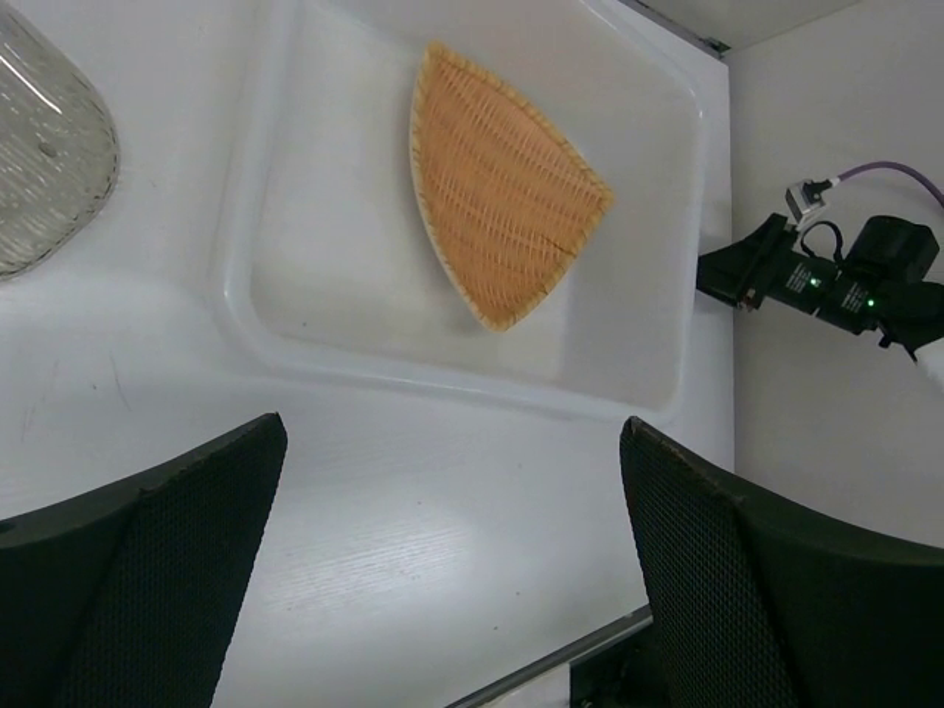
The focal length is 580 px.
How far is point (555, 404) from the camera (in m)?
0.398
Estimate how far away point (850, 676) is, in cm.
6.1
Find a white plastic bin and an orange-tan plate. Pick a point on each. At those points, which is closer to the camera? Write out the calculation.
White plastic bin: pixel (444, 373), depth ≈ 33.8 cm
Orange-tan plate: pixel (502, 183), depth ≈ 50.7 cm
Depths: 33.8 < 50.7
Closer: white plastic bin
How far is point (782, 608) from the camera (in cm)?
6.9
